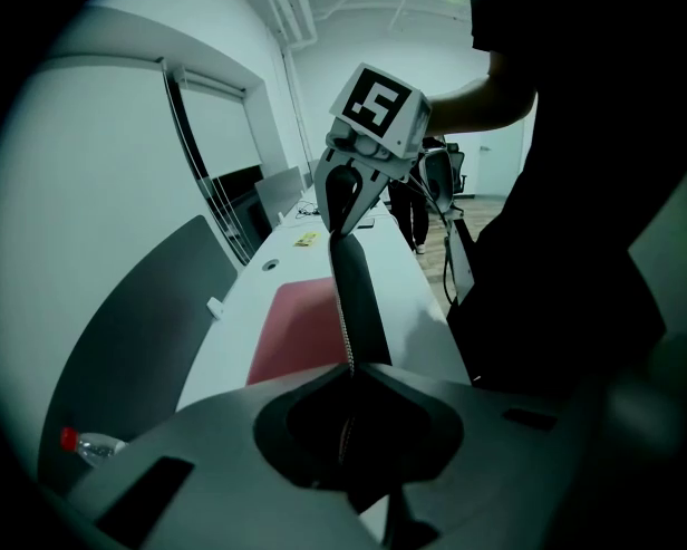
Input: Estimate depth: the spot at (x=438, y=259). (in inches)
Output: 62.8 in
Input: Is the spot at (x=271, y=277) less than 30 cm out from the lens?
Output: No
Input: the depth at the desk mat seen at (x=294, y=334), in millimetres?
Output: 344 mm
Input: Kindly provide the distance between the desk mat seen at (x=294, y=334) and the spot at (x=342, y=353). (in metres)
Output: 0.116 m
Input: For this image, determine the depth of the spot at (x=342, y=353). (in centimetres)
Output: 29.4 cm
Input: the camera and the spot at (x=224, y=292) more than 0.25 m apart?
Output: Yes
